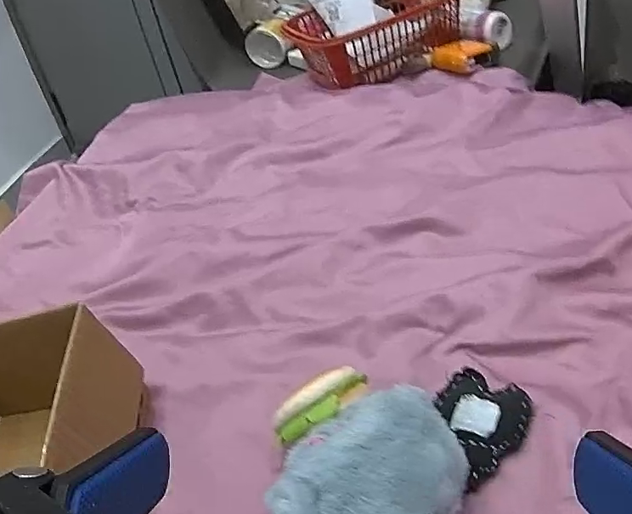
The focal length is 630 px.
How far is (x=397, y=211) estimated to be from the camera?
1.619 ft

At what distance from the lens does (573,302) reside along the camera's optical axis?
0.373 metres

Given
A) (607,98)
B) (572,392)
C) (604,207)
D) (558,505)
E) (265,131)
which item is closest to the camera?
(558,505)

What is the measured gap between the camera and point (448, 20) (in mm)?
696

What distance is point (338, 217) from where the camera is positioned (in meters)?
0.504

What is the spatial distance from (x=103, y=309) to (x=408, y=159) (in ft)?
0.937

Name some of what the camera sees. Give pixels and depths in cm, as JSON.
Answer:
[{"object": "squishy burger toy", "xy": [323, 402], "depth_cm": 32.5}, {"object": "fluffy blue-grey plush", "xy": [369, 478], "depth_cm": 25.8}]

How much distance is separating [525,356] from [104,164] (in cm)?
46.3

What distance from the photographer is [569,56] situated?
2.334 ft

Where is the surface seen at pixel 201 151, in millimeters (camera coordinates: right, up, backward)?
(-112, 103, -610)

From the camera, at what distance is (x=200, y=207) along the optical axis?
563 millimetres

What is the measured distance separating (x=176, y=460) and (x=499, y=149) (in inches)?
13.56

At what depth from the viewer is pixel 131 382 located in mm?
390

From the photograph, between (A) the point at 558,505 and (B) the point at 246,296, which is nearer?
(A) the point at 558,505

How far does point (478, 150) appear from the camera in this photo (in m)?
0.509

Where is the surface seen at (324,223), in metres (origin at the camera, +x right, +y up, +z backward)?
(0.006, 0.026, -0.503)

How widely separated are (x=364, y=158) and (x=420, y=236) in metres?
0.126

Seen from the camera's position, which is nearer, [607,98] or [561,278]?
[561,278]
